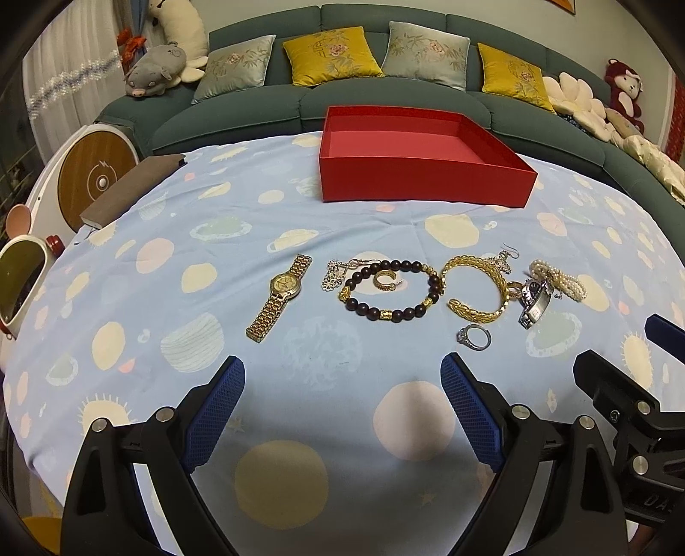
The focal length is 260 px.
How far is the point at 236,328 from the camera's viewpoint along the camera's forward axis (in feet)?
0.56

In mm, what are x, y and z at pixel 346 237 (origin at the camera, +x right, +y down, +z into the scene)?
(2, -43, 224)

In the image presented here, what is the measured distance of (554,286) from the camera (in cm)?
18.1

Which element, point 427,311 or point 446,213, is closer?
point 427,311

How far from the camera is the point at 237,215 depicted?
25.6 centimetres

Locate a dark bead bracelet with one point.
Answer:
(392,291)

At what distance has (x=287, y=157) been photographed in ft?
1.12

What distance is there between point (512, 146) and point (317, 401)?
3.558 feet

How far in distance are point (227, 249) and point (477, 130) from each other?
397 millimetres

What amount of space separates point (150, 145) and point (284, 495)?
133.8 centimetres

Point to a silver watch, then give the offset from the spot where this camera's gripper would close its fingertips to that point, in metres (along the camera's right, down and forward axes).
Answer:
(535, 302), offset (0.143, -0.024, 0.029)

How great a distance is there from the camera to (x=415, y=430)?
0.12 m

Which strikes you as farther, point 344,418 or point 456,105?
point 456,105

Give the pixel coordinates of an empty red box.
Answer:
(418, 156)

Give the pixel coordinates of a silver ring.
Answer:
[474,337]

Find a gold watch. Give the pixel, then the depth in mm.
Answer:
[281,296], 183 mm

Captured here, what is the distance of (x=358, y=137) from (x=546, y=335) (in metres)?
0.38

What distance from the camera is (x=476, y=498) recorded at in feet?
0.31

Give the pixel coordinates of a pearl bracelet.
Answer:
(559, 280)

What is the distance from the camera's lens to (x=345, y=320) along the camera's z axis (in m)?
0.17

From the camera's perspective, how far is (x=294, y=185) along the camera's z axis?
0.29m

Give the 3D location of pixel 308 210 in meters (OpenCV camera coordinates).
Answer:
(-0.035, -0.076, 0.253)

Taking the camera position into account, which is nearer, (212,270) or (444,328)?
(444,328)
